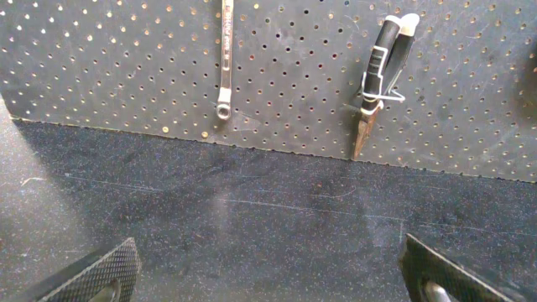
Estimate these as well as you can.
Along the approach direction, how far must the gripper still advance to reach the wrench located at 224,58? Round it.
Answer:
The wrench located at 224,58: 24 centimeters.
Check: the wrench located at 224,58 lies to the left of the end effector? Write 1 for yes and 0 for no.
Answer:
1
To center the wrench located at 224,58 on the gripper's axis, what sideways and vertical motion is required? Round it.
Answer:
It's 6 centimeters to the left and 3 centimeters up.
